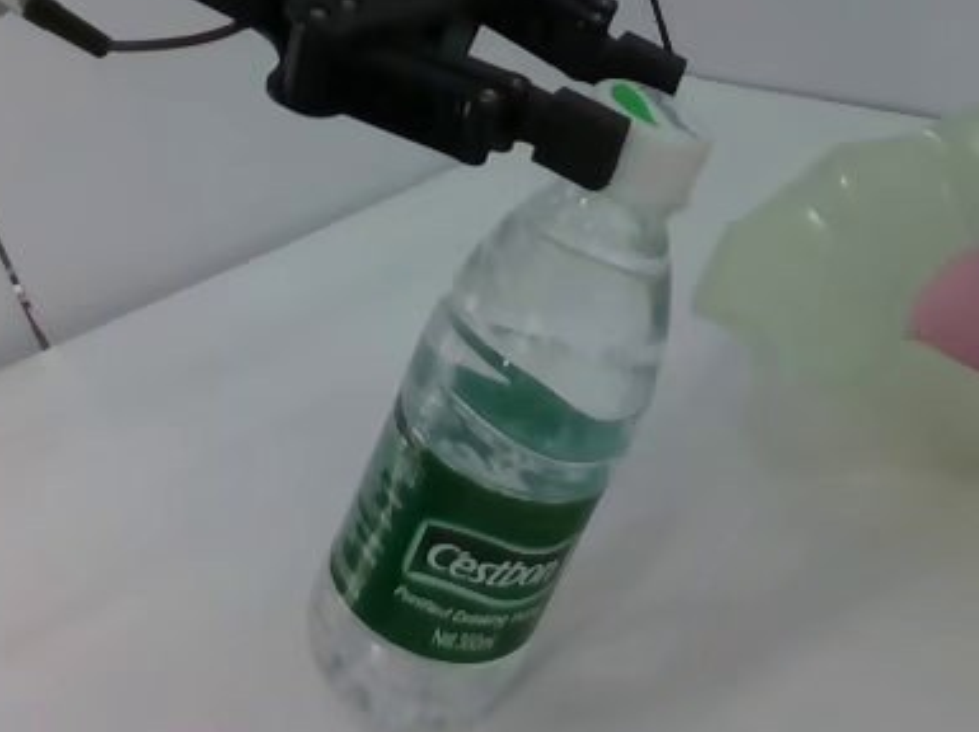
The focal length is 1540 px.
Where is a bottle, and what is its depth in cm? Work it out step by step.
Pixel: (530, 385)
Edges: (409, 364), (620, 459)
Span in the image = √((620 - 409)² + (459 - 364)²) = 231 px
Physical span ≈ 5.7 cm
Distance from the camera = focal length · physical span / span in the image = 1540 · 5.7 / 231 = 38.0 cm
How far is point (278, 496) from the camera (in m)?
0.582
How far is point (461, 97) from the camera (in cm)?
34.5
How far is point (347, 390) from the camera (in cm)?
66.0
